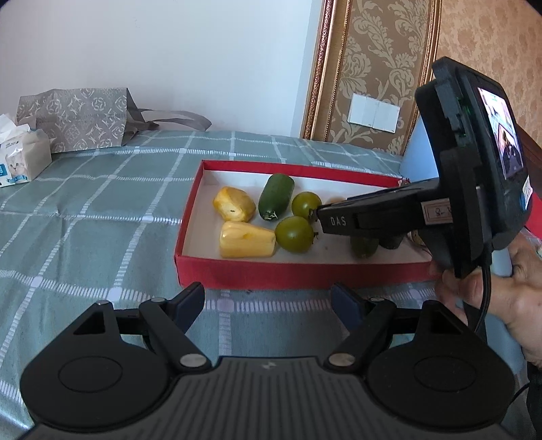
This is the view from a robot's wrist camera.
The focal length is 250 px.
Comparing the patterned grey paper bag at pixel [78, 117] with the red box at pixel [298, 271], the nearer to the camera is the red box.
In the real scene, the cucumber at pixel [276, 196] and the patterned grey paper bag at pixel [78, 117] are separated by 431 millimetres, point to point.
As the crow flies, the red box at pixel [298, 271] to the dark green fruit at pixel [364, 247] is 99 millimetres.
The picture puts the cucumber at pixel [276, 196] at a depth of 273 millimetres.
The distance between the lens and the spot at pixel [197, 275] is 180 millimetres.
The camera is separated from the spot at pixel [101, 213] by 248 millimetres.
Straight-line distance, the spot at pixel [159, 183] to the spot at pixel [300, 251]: 216 millimetres.
